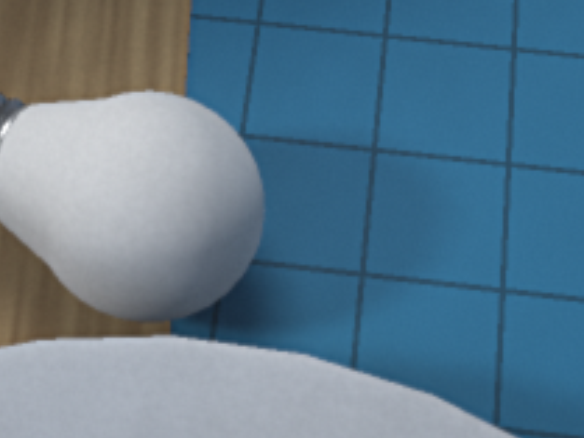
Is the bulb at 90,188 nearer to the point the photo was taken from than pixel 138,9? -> yes
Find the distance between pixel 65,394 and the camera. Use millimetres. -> 118
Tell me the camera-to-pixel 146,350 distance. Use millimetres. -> 118
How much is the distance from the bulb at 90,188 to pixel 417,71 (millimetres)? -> 65
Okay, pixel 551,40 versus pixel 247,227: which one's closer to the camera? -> pixel 247,227
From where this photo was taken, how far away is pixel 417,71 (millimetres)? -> 163
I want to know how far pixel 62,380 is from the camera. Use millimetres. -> 118
